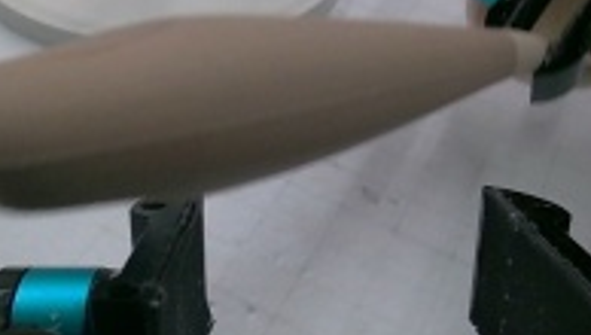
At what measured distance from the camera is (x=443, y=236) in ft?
0.860

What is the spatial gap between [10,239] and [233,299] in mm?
83

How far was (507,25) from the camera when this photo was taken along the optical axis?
0.652ft

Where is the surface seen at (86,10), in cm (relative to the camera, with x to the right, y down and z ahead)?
(-9.8, -7.3, 31.2)

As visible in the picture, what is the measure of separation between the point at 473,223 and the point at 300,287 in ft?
0.261

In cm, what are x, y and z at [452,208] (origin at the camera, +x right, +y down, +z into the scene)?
(6.4, 1.7, 27.3)

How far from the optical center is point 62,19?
11.99 inches

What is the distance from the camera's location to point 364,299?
0.777 feet

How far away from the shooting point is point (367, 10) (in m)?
0.361

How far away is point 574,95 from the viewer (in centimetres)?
33.4

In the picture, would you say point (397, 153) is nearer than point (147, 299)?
No

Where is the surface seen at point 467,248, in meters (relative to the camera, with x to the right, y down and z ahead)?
(0.067, 0.032, 0.260)

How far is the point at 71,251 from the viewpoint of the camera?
0.234 meters

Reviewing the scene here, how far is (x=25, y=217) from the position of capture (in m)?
0.242

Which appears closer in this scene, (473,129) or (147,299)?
(147,299)

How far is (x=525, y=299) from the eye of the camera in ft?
0.296

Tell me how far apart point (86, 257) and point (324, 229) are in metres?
0.089

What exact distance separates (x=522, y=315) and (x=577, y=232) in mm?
199

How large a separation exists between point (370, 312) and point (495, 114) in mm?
131

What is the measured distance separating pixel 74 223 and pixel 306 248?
8.7 centimetres
